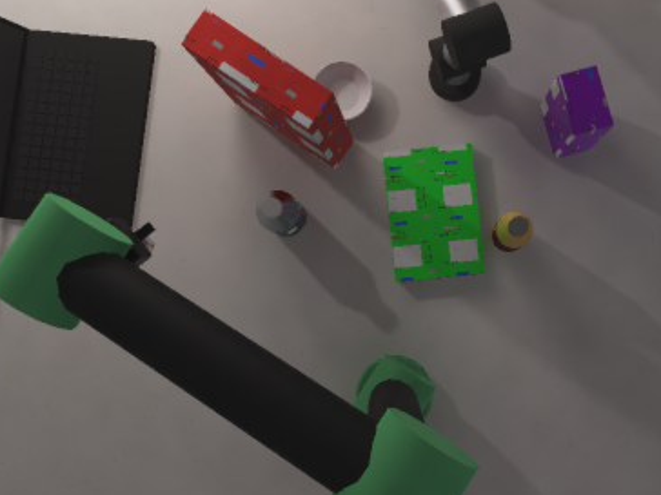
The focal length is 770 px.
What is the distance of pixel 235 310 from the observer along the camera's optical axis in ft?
4.305

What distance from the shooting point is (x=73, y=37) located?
137.3cm

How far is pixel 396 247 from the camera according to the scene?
1.263 meters

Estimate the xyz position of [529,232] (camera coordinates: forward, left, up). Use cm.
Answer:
(114.5, -30.1, 2.2)

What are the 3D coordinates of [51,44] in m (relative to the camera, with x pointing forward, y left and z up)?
(1.377, 0.470, 0.346)

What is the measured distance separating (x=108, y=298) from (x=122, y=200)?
24.44 inches

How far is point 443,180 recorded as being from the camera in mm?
1263

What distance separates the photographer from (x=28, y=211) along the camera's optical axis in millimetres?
1357

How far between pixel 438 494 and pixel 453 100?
2.645 feet

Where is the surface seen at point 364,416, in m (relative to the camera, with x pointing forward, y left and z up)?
(0.686, -0.030, -0.150)

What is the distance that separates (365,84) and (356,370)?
479 mm

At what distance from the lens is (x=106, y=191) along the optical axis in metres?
1.343

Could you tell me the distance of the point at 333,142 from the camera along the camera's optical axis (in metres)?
1.185

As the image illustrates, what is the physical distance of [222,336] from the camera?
0.722 m

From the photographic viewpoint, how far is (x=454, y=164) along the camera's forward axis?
1.263 metres
